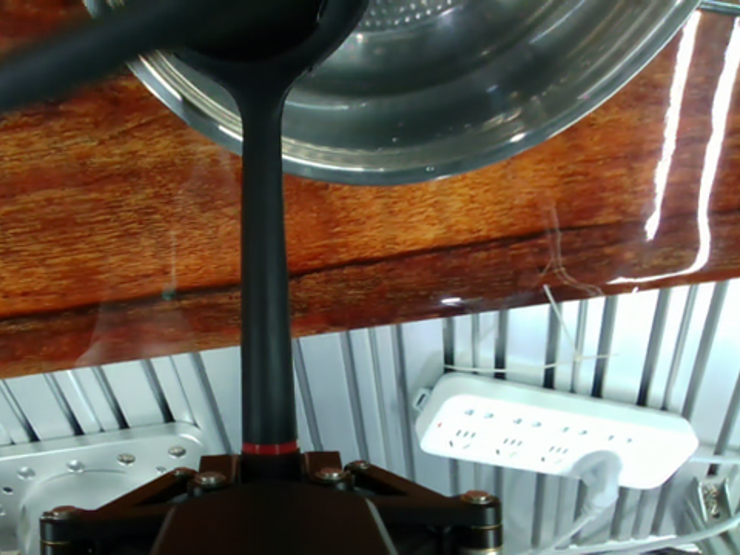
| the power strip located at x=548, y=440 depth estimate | 58.9cm |
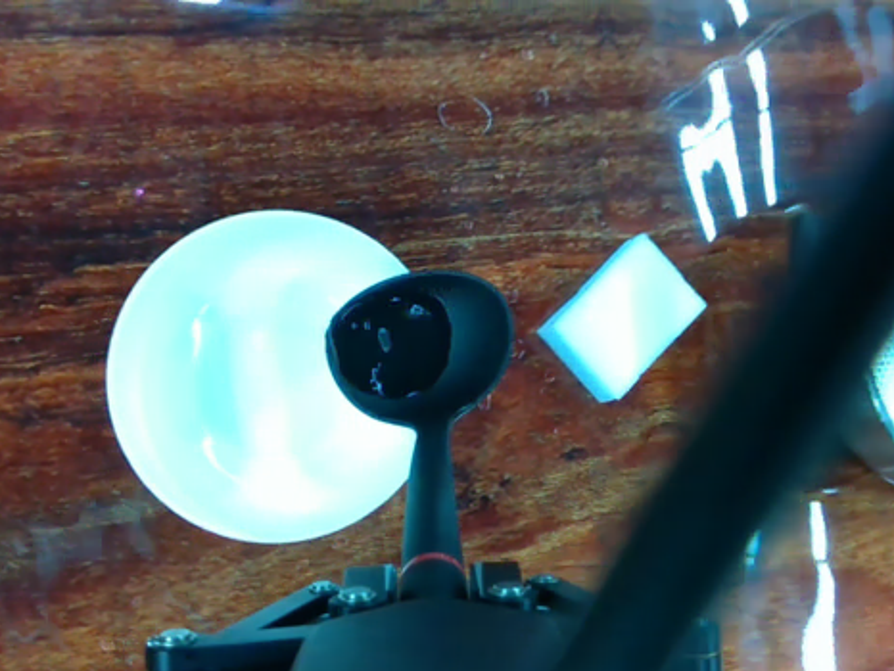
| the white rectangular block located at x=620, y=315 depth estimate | 60.1cm |
